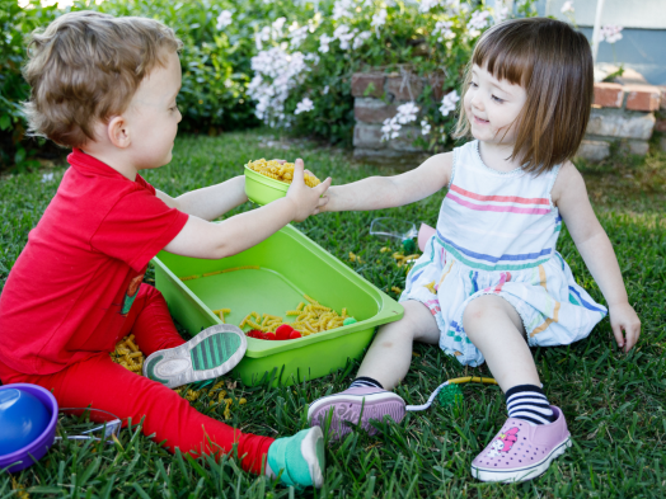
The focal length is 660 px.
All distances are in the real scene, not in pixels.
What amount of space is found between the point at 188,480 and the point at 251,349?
37 cm

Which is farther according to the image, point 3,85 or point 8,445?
point 3,85

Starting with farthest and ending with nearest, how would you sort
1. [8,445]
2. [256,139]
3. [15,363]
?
[256,139], [15,363], [8,445]

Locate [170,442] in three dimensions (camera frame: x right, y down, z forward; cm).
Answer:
(-37, 44, 148)

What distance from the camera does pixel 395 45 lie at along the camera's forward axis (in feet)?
12.8

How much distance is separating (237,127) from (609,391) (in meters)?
3.67

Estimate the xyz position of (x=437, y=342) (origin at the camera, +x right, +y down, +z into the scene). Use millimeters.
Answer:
(315, 281, 2011)

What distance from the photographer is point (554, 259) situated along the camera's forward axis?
2.00 metres

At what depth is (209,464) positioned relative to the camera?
1.42 meters

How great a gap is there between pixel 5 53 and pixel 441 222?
101 inches

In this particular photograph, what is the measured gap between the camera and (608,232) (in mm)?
2890

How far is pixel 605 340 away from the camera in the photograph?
206cm

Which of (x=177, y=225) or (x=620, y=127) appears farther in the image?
(x=620, y=127)

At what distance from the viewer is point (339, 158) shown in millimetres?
3962

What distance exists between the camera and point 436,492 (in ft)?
4.65

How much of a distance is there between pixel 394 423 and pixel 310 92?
9.58ft

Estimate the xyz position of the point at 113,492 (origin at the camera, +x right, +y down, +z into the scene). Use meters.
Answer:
(-0.46, 0.51, 1.34)

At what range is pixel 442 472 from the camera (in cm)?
147

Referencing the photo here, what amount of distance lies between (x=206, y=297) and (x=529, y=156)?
3.84ft

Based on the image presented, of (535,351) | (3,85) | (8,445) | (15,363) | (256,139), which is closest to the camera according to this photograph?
(8,445)

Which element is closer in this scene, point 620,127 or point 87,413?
point 87,413

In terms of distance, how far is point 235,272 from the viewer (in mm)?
2493

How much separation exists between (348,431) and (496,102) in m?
0.95
